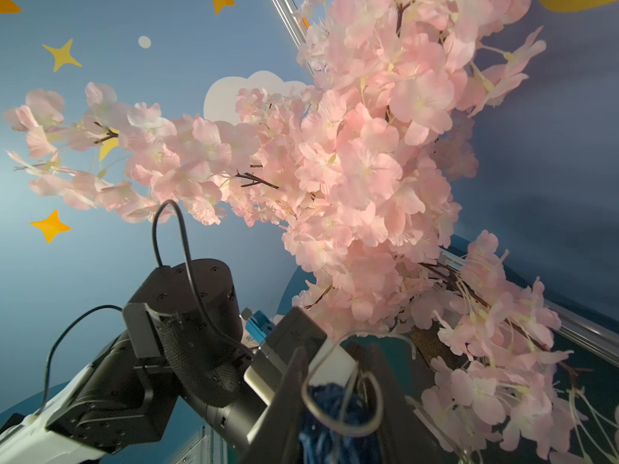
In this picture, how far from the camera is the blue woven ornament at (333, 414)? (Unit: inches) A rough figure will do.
3 inches
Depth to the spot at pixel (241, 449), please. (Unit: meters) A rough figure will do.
0.20 meters
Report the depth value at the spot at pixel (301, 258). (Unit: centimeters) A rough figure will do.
21 centimeters
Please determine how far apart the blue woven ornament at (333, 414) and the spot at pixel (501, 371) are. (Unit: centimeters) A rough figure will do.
17 centimeters
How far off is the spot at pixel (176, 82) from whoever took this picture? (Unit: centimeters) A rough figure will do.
60 centimeters
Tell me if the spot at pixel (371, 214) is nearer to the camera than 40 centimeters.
yes
